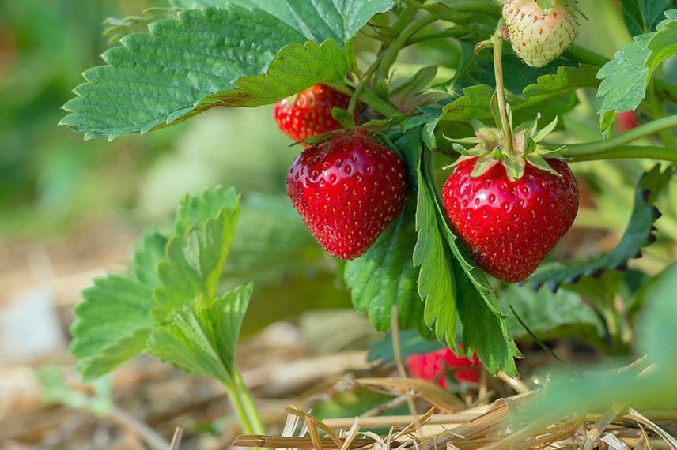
Prompt: Teleop here, how wide is the strawberry with green tip near (510, 200) so I can set the jaws, in inches? Format: JSON
Response: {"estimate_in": 1.4}

Prompt: Okay, and how long is the strawberry calyx near (504, 152), in inches? Format: JSON
Response: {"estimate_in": 1.1}

Prompt: What's the distance from my viewpoint to the green leaf near (198, 76), in inches? Format: JSON
Response: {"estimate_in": 14.2}

